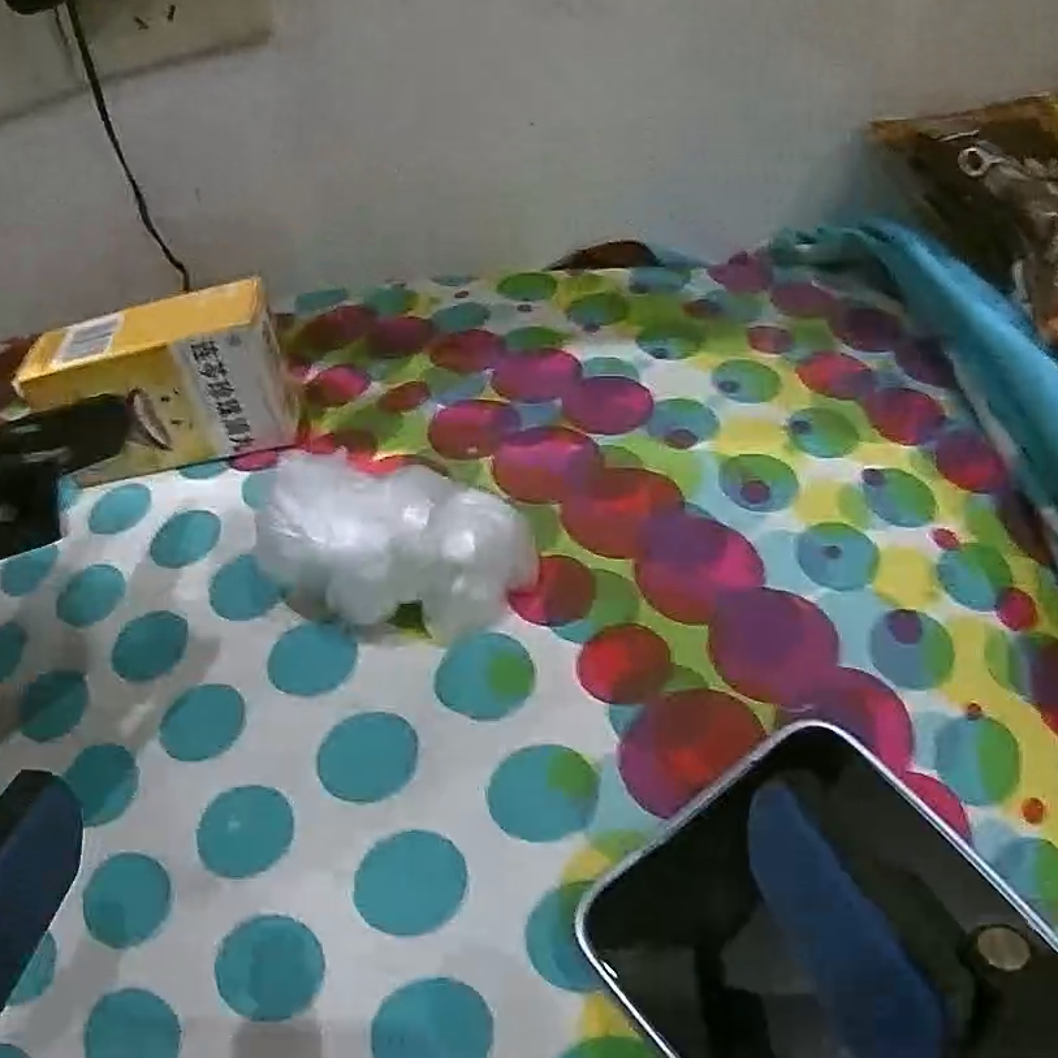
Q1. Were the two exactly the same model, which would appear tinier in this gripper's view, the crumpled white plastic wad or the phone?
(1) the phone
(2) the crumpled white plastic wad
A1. 2

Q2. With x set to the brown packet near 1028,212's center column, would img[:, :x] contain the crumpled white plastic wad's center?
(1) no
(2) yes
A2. 2

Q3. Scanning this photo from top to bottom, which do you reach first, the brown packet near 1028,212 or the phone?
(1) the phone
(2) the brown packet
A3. 2

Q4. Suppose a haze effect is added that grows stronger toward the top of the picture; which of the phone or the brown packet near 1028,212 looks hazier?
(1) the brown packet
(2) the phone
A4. 1

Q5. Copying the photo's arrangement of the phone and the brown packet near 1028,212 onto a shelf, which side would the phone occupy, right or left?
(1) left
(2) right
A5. 1

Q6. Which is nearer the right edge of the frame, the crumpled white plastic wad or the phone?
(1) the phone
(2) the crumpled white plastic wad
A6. 1

